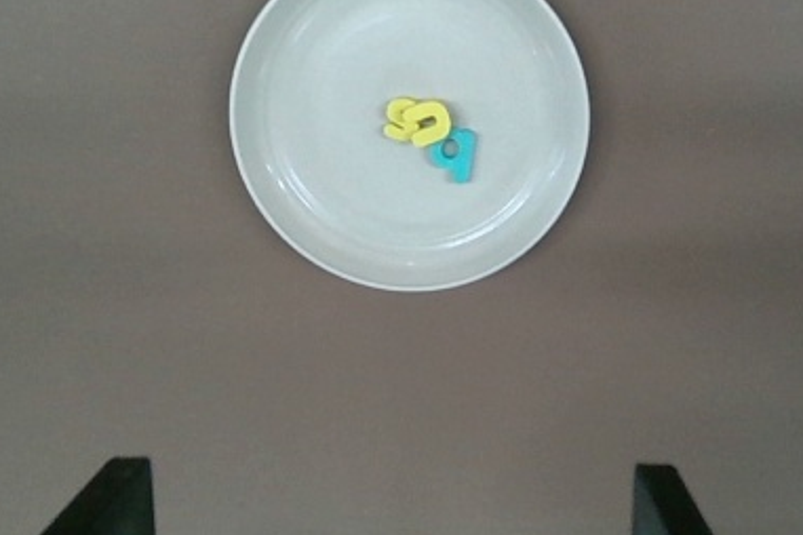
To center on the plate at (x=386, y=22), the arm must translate left.
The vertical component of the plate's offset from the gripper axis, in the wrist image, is 0.116 m up.
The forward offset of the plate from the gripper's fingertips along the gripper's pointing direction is 0.307 m.
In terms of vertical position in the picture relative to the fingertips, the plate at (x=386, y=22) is further up.
